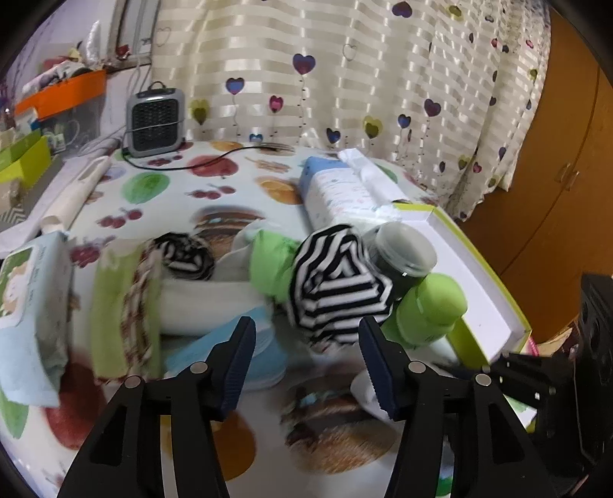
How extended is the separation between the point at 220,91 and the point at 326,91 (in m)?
0.28

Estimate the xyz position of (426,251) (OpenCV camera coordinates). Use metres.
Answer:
(0.125, -0.010, 0.224)

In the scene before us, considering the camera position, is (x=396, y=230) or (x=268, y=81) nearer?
(x=396, y=230)

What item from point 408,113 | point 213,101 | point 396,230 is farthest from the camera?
point 408,113

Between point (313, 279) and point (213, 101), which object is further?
point (213, 101)

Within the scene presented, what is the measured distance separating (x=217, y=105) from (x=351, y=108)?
374 millimetres

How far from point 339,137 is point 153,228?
586mm

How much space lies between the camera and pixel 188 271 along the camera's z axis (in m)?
0.19

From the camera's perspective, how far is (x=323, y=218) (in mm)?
254

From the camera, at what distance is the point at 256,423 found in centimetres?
13.6

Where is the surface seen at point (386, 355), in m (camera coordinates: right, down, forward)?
(0.033, 0.039, 0.087)

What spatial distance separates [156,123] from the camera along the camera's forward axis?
319 mm

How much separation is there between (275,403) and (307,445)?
0.132ft

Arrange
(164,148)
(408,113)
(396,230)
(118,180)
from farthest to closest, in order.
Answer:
(408,113)
(164,148)
(118,180)
(396,230)

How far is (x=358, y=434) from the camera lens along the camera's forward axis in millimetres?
142

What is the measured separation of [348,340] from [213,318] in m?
0.10

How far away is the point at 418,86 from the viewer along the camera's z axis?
0.51m

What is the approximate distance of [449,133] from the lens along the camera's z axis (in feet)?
2.20

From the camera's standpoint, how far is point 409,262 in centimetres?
20.4

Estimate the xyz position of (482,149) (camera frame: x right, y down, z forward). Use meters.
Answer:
(0.739, -0.464, 0.703)

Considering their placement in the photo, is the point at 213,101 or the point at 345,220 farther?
the point at 213,101

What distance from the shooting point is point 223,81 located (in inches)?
16.43

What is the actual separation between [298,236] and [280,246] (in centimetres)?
10.1
